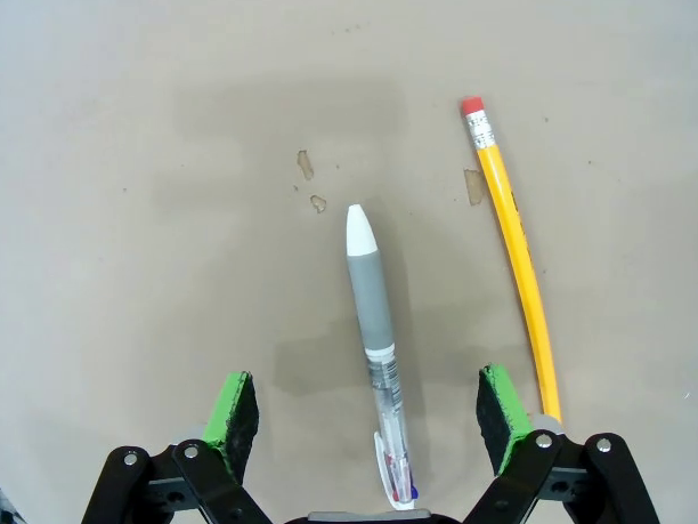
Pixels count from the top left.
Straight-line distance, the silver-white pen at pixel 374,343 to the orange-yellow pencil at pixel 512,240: 60 mm.
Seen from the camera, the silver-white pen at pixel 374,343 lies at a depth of 143 mm.
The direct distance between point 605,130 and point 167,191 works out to 163 mm.
